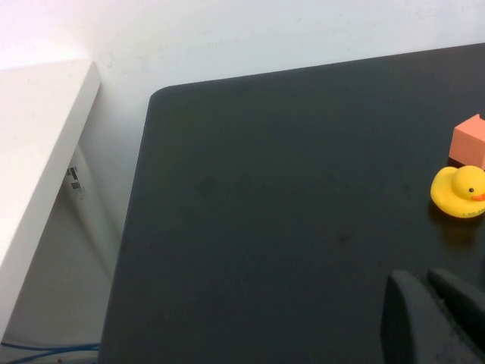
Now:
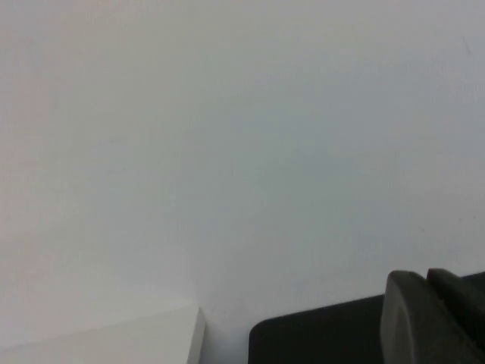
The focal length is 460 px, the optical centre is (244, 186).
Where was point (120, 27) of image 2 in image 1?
out of view
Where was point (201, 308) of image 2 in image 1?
[94, 62]
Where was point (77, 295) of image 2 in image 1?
out of view
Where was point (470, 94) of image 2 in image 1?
out of view
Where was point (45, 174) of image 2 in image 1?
out of view
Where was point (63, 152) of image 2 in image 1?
out of view
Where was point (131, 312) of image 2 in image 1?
[9, 56]
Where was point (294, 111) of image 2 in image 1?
out of view
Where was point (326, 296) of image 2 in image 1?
[236, 65]
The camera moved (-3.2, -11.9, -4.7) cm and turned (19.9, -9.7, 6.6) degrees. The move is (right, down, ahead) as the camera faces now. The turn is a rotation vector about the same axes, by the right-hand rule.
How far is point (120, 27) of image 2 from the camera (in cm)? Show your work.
Same point in image 1: out of view, so can't triangulate
Estimated depth ≈ 60.4 cm
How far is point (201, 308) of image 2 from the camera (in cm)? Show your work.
Same point in image 1: (94, 62)
Lens distortion: small
With the camera's turn undone = (94, 62) rotated by (-19.9, 9.7, -6.6) degrees = (176, 239)
Shift in y = 239 - 308 = -69 px
Pixels from centre = 239 - 186 = 53 px
Depth = (focal length · move down - pixels from centre · move ahead) / shift = (460 · (-11.9) - 53 · (-4.7)) / (-69) = (-5474 - (-249.1)) / (-69) = -5224.9 / (-69) = 75.7 cm
